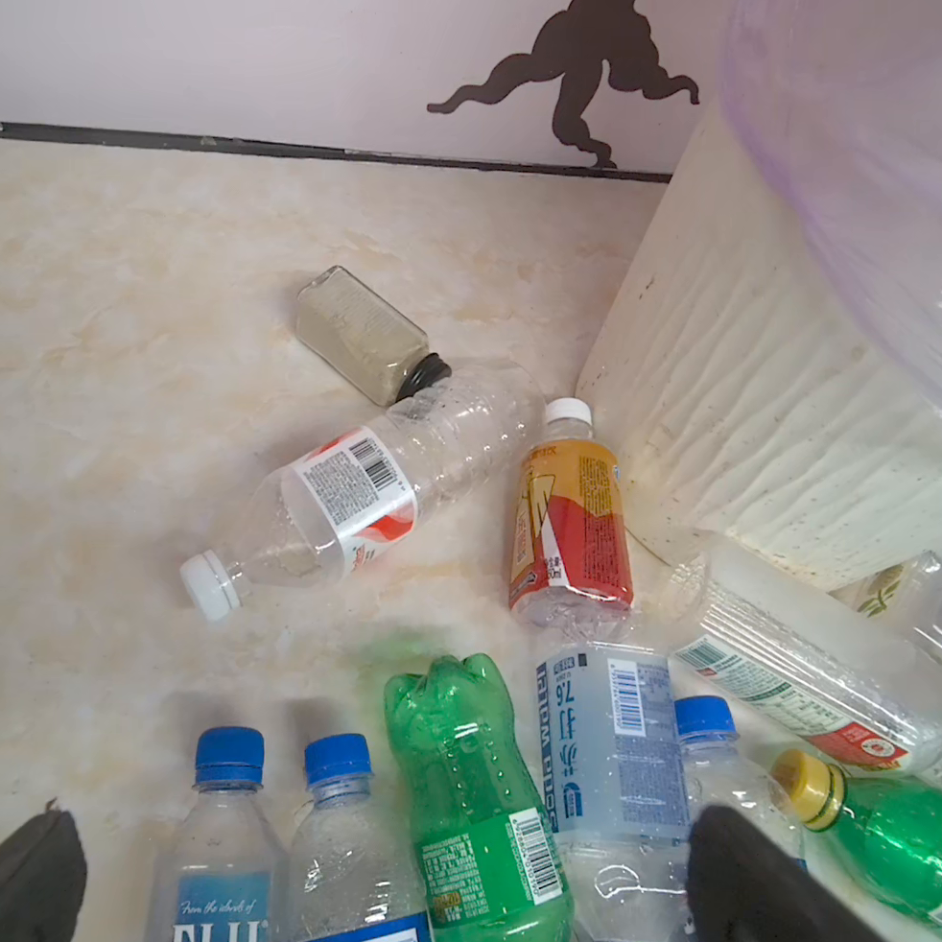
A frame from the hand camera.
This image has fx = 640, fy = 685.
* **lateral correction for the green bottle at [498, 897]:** right
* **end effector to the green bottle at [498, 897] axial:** 10 centimeters
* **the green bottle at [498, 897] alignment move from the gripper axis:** right 5 centimeters, then down 16 centimeters
